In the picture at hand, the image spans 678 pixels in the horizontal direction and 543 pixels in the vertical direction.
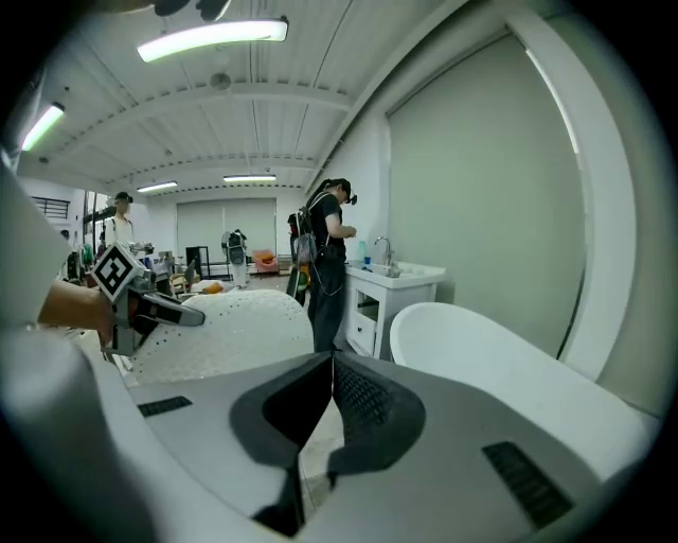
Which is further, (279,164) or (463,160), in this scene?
(279,164)

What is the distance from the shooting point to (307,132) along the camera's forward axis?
7.268ft

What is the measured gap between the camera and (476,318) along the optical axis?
0.661 m

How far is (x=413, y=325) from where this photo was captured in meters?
0.638

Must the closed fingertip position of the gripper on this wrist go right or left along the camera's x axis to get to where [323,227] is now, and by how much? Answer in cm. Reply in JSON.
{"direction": "left", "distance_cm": 7.9}

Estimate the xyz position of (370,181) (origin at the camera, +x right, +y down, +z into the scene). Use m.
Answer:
(0.399, -1.053, 1.693)

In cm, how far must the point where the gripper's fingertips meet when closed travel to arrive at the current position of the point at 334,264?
104.6

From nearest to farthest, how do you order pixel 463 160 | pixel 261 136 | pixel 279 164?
pixel 463 160 → pixel 261 136 → pixel 279 164

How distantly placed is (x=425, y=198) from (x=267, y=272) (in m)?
4.863

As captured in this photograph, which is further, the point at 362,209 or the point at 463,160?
the point at 362,209

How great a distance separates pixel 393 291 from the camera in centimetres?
82.3

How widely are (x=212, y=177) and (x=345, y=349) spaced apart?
16.079ft

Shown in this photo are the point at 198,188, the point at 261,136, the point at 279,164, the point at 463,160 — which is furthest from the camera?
the point at 198,188

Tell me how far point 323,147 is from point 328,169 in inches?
17.68

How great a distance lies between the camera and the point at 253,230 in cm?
425.9

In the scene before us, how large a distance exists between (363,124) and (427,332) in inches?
96.96

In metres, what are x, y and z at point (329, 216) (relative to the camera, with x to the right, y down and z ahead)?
(-0.040, -0.374, 1.042)

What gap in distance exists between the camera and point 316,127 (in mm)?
2108

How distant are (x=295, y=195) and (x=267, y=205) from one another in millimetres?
860

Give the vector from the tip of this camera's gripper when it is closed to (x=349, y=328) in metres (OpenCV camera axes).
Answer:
(0.115, 0.405, 1.166)

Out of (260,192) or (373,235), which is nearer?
(373,235)

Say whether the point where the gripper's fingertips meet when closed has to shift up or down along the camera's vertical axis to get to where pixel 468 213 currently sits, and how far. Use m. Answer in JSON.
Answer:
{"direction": "up", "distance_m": 0.456}

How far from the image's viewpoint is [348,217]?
229.3cm

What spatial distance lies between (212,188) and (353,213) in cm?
439.8

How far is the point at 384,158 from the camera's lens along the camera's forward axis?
4.980ft

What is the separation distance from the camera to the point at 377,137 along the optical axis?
145.9 cm

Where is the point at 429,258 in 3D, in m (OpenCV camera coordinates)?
(0.782, -0.119, 1.223)
